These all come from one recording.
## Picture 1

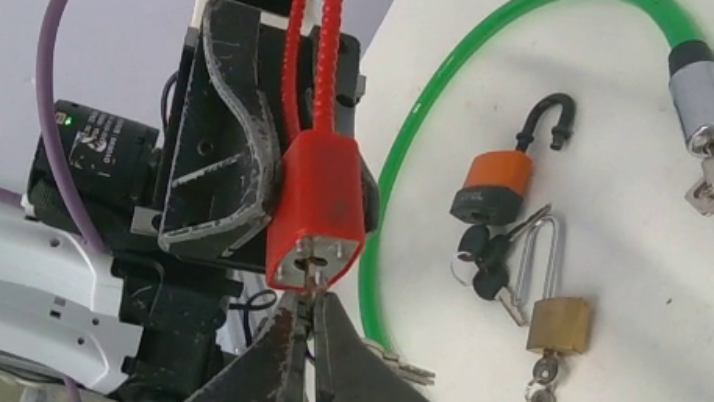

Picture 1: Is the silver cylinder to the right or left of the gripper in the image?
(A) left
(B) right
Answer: B
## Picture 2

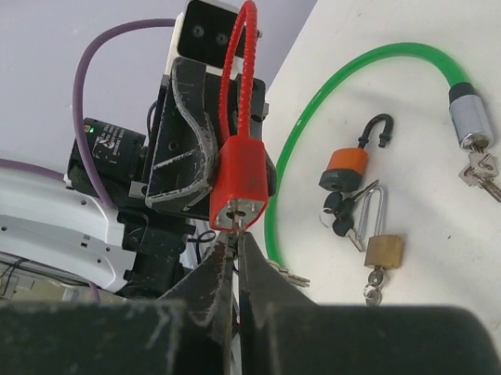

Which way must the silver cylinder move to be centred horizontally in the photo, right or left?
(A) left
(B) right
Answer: A
